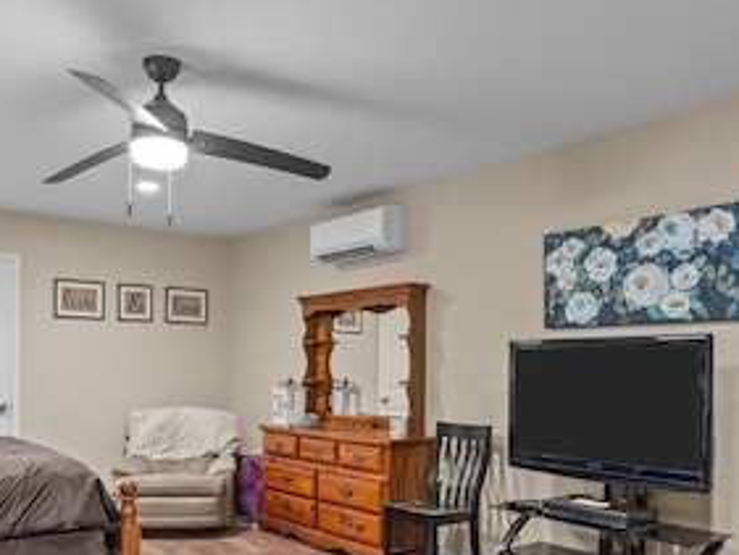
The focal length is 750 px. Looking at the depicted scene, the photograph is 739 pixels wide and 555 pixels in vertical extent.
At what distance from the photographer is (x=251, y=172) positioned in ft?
15.1

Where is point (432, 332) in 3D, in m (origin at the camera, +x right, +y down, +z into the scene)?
(0.39, 0.38, 4.87)

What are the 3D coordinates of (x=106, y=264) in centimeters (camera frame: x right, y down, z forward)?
(-218, -9, 606)

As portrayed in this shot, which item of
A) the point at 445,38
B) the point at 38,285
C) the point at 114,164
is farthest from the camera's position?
the point at 38,285

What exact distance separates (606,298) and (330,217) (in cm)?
251

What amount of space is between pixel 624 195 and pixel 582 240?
29cm

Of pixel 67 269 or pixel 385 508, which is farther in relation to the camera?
pixel 67 269

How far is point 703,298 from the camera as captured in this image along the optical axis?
3.54 meters

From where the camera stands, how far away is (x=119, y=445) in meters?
5.97

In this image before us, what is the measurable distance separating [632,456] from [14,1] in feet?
9.94

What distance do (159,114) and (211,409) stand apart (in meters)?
4.01

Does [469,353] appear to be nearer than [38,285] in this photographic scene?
Yes

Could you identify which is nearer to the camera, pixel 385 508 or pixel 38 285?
pixel 385 508

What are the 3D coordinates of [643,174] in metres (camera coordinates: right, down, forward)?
(1.31, -0.47, 3.86)

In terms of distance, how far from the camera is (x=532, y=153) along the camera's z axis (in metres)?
4.40

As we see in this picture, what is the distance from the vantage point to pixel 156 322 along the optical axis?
248 inches

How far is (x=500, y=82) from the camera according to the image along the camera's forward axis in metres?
3.39

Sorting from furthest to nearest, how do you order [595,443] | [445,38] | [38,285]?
1. [38,285]
2. [595,443]
3. [445,38]

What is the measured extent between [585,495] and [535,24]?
7.46 ft

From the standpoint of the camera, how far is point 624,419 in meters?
3.42

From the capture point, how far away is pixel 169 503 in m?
5.07

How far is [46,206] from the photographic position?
5.47 m

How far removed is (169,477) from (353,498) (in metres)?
1.49
